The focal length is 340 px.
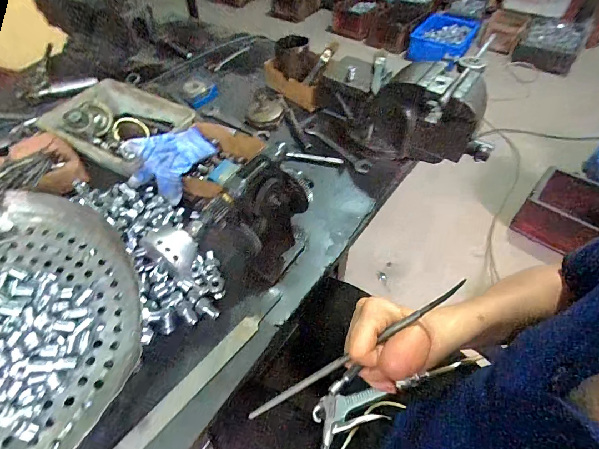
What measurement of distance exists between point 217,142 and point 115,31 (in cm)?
46.2

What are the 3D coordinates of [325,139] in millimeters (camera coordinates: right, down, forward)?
(51, -171, 683)

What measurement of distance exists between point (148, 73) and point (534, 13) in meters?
2.320

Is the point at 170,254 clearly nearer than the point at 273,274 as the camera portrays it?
Yes

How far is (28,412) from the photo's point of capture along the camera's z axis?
0.336 meters

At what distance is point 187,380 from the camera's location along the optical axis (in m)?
0.405

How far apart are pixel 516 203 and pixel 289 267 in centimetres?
169.4

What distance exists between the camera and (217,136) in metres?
0.644

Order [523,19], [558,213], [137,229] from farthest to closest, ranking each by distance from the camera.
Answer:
[523,19]
[558,213]
[137,229]

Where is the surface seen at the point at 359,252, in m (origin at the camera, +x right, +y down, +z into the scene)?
(0.209, 0.096, 1.180)

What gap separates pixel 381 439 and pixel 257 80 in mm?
761

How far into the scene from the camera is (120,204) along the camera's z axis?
1.799 feet

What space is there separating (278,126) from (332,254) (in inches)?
12.65

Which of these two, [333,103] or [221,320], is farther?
[333,103]

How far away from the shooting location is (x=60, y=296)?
40.5 cm

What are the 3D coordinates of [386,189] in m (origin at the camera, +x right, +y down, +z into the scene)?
(0.169, -0.068, 0.656)

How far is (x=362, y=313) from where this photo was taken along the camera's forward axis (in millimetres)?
301

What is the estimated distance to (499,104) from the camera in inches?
81.18

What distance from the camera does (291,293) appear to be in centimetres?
48.0

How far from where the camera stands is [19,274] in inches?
16.74

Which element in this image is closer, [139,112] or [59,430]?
[59,430]

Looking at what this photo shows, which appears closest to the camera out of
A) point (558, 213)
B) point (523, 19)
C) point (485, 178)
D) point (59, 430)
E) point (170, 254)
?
point (170, 254)

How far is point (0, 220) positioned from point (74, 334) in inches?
8.16
